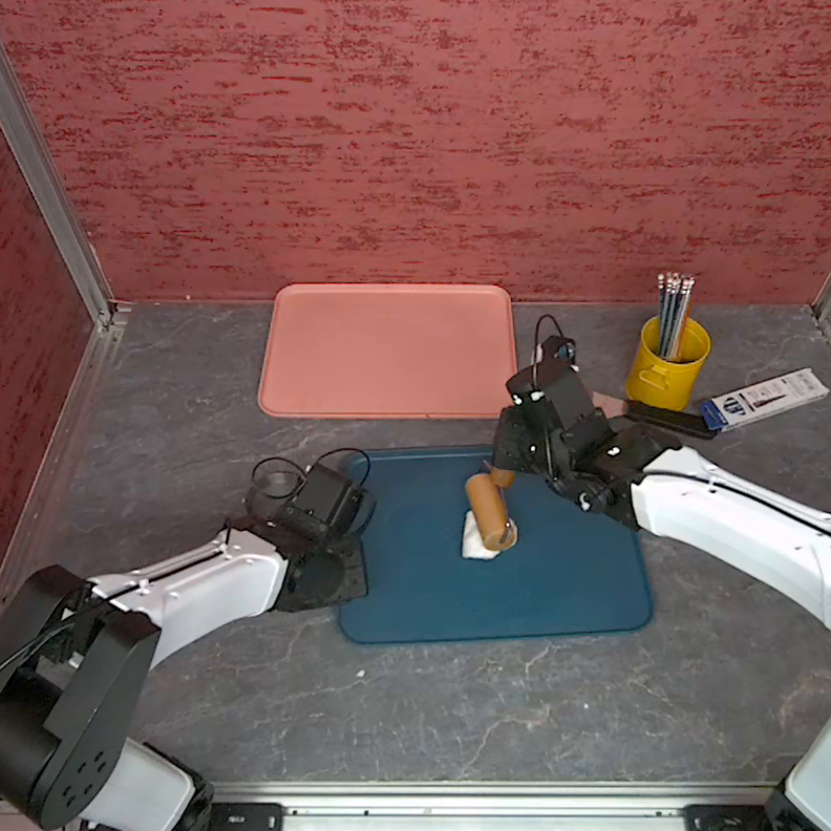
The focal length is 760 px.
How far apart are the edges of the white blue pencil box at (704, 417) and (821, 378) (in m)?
0.197
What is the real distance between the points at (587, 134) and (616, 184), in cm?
10.1
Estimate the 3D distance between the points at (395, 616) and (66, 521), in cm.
45.1
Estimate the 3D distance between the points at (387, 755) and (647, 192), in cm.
81.8
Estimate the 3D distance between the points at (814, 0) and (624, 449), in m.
0.630
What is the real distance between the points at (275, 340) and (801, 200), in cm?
81.3
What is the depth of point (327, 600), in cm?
82.7
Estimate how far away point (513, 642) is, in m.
0.894
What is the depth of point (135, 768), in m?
0.562
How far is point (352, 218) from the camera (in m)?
1.138
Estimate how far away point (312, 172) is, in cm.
107.4
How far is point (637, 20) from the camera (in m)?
0.907
